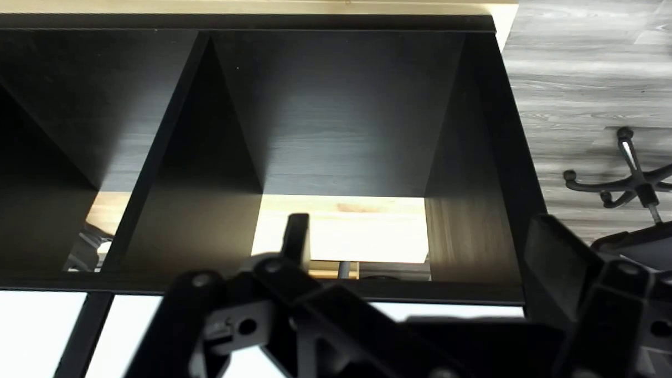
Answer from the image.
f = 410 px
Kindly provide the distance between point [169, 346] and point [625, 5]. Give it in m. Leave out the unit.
1.931
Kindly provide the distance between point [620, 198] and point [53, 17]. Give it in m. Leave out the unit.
2.659
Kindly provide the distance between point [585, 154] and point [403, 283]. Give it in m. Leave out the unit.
2.222
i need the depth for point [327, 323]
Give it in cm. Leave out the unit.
8.6
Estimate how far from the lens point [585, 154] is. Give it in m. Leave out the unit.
2.134
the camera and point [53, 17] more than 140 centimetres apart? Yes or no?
no
